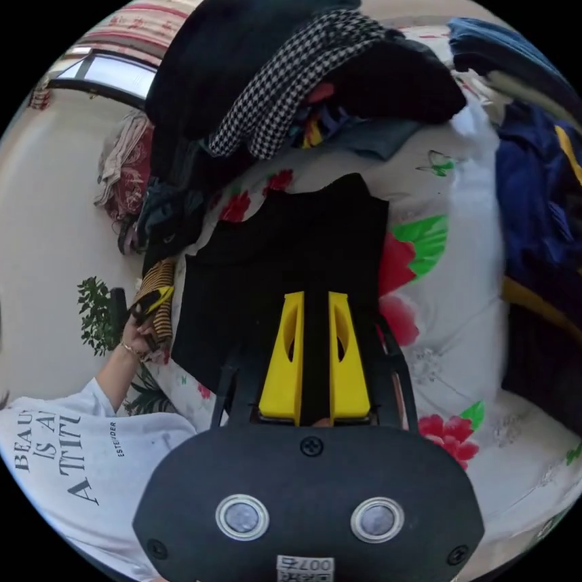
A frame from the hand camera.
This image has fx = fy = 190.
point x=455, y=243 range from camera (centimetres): 14
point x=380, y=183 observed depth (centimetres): 21
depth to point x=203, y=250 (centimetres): 48
